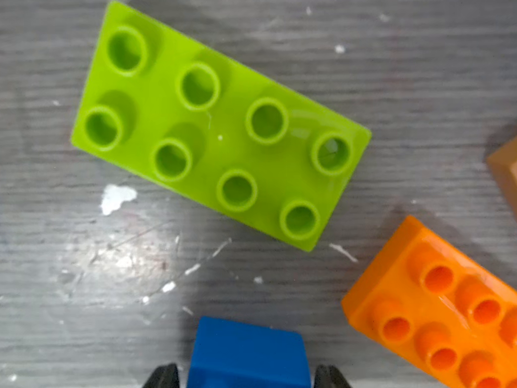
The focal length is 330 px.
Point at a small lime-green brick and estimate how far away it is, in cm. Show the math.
Location: (182, 115)
Edge pixels: (90, 70), (339, 197)
Size in the image = √((339 − 90)² + (197 − 70)²) = 280 px
Actual size ≈ 6.1 cm
Depth = focal length × actual size ÷ size in the image = 330 × 6.1 ÷ 280 = 7.2 cm
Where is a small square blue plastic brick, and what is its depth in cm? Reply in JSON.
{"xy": [248, 380], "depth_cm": 8.5}
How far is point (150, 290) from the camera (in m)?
0.097
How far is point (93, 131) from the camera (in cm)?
7.2
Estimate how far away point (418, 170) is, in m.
0.087
